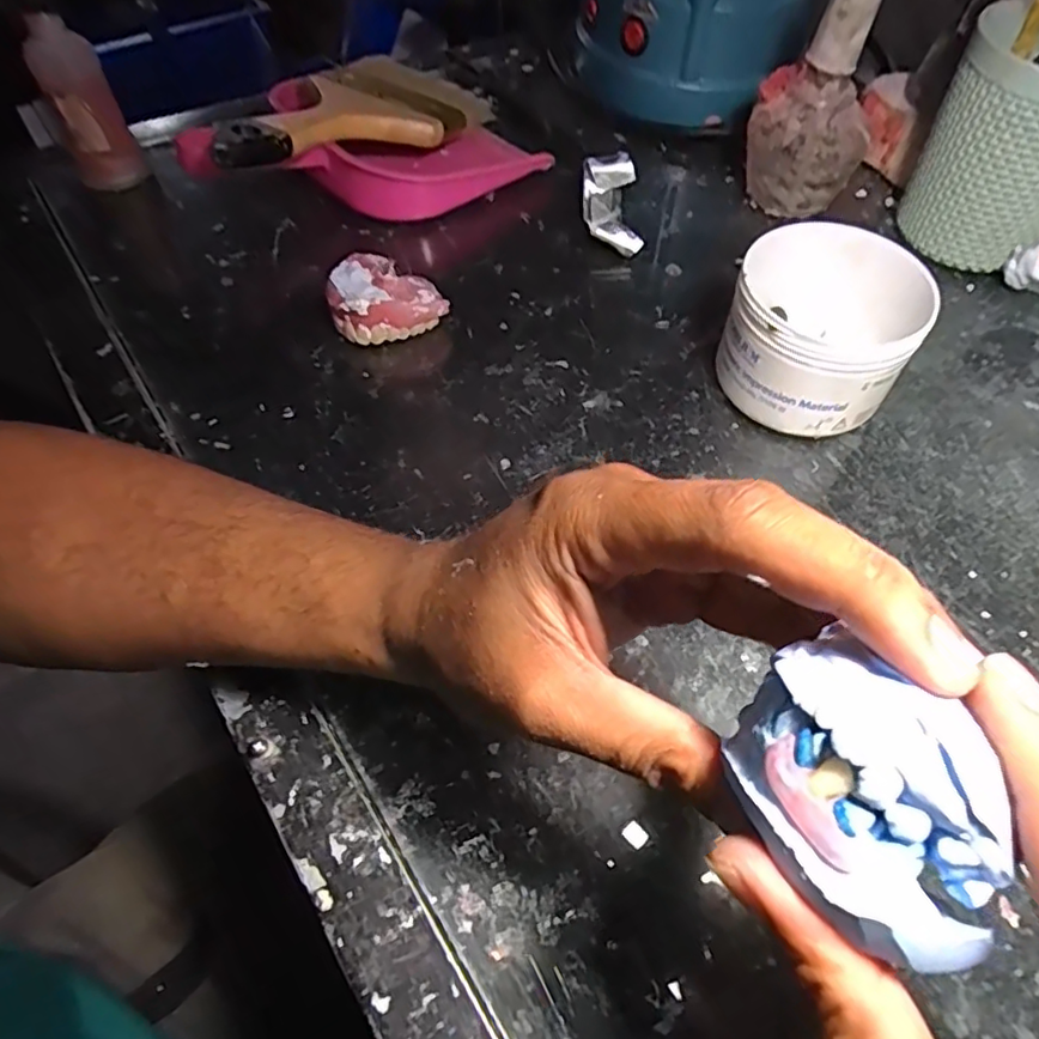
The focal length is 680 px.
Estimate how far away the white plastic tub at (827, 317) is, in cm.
34.7
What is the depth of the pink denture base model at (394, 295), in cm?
37.5
